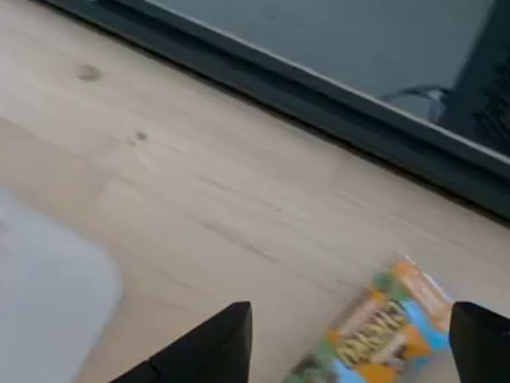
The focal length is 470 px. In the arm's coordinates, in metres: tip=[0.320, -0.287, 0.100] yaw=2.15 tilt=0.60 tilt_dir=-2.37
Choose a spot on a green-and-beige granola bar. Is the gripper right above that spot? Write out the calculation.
Green-and-beige granola bar: pixel (343, 375)
Where the gripper would land: (360, 331)
Error right in the image ≈ -0.007 m
Error up in the image ≈ -0.017 m
Image right, in the arm's axes = (cos(yaw), sin(yaw)) = (cos(2.15), sin(2.15)) = (-0.547, 0.837)
Image up, in the arm's axes = (-sin(yaw), cos(yaw)) = (-0.837, -0.547)
Move = error right × image right + error up × image up = -0.007 × (-0.547, 0.837) + (-0.017) × (-0.837, -0.547) = (0.018, 0.003) m
Target = tip + move = (0.320, -0.287) + (0.018, 0.003) = (0.338, -0.284) m
Length of the move = √(0.018² + 0.003²) = 0.018 m
Lined up (within 0.02 m)? 0.018 < 0.02, so yes
